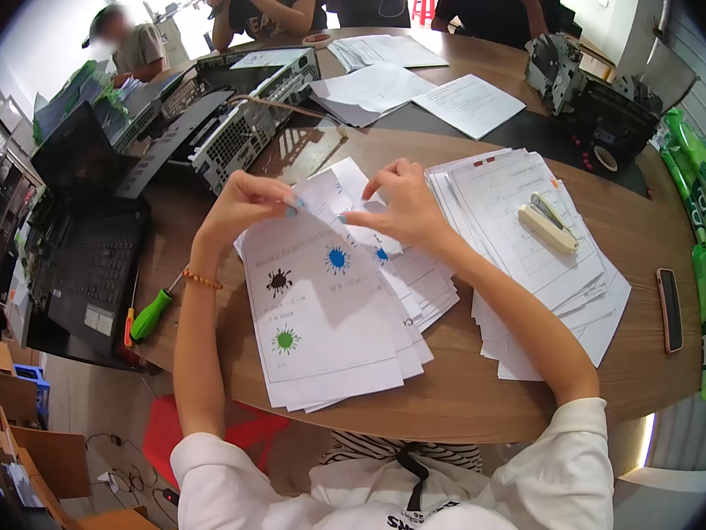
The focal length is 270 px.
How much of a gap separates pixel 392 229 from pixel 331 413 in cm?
20.2

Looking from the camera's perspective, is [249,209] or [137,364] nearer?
[249,209]

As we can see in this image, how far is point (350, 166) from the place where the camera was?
0.34m

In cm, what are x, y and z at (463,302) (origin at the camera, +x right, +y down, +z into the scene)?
(12.3, 4.1, 28.3)

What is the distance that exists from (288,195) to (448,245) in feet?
0.52

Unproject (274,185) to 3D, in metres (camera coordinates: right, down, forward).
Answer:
(-0.077, -0.078, 0.250)

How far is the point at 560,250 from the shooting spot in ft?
0.89

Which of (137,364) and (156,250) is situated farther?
(137,364)

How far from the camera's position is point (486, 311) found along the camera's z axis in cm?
27.7

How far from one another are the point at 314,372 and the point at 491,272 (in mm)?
200

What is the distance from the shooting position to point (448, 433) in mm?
234

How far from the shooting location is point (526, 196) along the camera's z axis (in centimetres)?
30.8

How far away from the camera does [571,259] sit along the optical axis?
26.4 cm

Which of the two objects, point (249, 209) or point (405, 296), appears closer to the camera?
point (249, 209)

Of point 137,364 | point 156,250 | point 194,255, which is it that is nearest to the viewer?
point 194,255

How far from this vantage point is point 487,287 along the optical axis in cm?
23.3

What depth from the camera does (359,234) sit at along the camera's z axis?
0.32m

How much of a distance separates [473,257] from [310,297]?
166 millimetres

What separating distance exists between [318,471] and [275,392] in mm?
250

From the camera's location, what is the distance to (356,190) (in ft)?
1.11

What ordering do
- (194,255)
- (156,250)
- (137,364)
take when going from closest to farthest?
(194,255)
(156,250)
(137,364)

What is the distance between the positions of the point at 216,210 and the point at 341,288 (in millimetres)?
152

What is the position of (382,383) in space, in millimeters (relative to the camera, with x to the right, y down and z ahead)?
(29, 115, 246)
